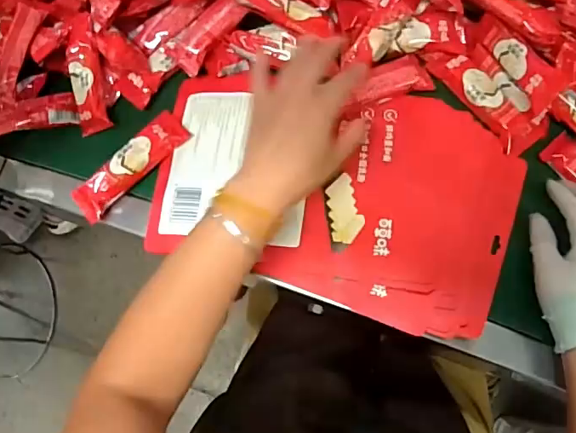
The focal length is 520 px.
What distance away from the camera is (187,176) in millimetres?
533

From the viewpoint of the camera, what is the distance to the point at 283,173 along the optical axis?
16.37 inches

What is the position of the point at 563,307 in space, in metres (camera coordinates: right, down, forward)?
(0.244, 0.072, 0.412)

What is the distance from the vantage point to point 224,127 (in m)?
0.544

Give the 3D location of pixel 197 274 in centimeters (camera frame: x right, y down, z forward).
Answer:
(-6.8, 4.3, 38.8)

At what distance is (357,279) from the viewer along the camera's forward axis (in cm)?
49.1

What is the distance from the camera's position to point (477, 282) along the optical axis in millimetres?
475

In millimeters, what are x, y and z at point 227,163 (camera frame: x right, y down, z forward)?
(-62, -55, 535)

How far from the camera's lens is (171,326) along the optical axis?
36.9 cm

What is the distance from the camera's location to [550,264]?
16.70 inches

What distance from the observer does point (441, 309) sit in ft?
1.538

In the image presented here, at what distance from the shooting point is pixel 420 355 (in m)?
0.587
